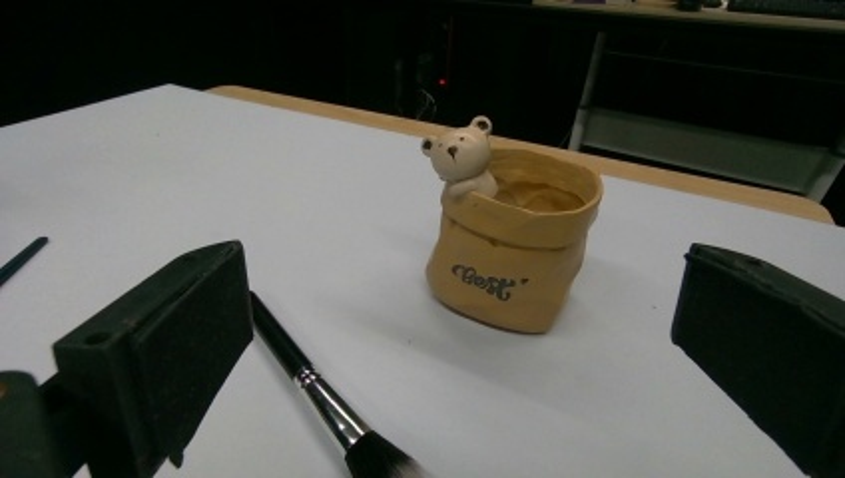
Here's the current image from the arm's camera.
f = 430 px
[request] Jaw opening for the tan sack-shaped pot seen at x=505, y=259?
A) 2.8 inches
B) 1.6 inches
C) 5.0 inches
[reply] A) 2.8 inches
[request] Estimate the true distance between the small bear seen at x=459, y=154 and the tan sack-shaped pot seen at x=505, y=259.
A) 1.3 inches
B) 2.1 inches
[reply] B) 2.1 inches
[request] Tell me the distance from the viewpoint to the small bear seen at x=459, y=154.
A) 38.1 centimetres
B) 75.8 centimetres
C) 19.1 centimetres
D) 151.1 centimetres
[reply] C) 19.1 centimetres
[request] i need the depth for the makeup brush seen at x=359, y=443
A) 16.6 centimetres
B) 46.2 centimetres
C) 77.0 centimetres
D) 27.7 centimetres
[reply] A) 16.6 centimetres
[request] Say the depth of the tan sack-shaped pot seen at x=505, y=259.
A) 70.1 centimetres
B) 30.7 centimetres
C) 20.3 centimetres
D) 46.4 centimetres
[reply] C) 20.3 centimetres
